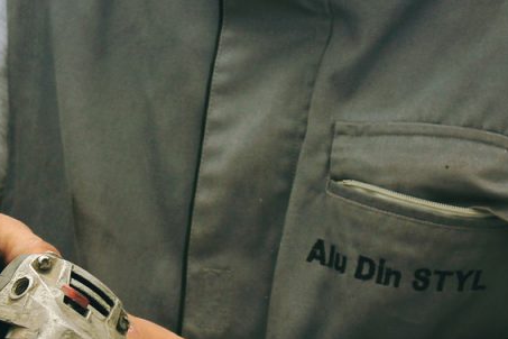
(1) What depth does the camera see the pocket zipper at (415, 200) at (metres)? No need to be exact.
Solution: 1.05 metres
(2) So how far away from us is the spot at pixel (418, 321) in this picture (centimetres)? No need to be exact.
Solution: 107 centimetres
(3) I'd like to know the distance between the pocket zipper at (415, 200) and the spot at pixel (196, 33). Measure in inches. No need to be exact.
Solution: 7 inches
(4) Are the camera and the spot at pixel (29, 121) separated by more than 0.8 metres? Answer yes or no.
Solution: Yes
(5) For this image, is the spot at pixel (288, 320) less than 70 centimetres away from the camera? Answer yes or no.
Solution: No
